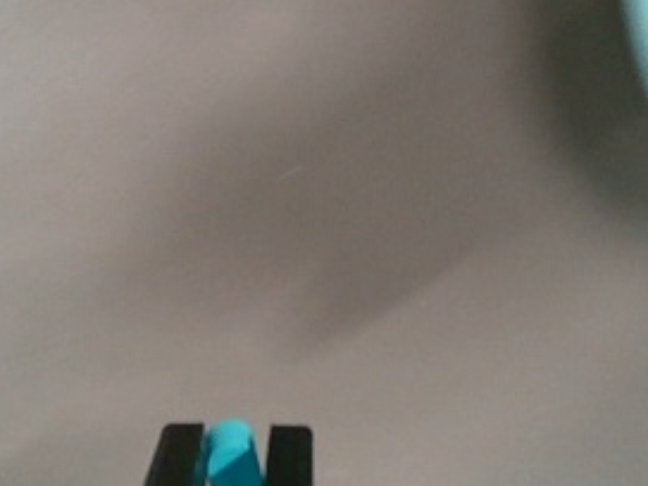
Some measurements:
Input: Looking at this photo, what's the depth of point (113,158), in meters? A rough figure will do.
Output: Point (113,158) lies at roughly 0.21m from the camera.
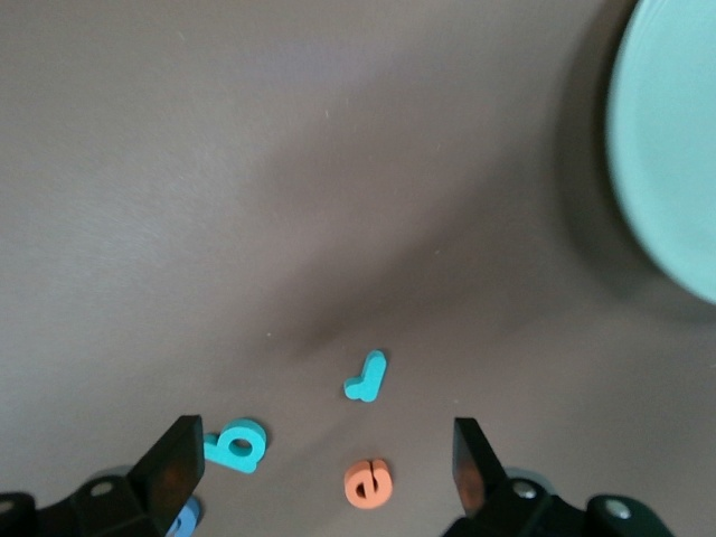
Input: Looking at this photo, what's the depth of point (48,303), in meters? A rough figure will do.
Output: Point (48,303) lies at roughly 0.20m from the camera.
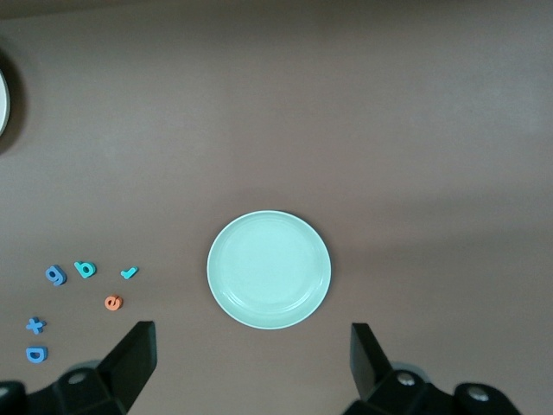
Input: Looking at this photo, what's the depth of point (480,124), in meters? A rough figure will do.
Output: Point (480,124) lies at roughly 0.51m from the camera.
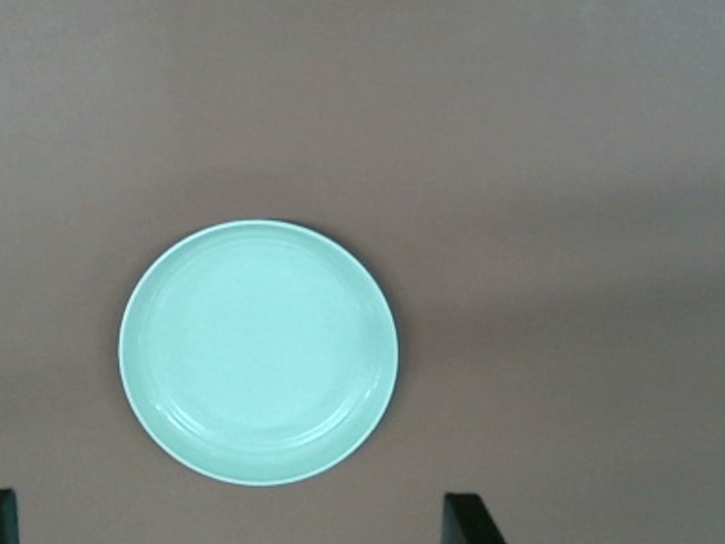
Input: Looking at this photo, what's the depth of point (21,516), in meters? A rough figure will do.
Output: Point (21,516) lies at roughly 0.55m from the camera.
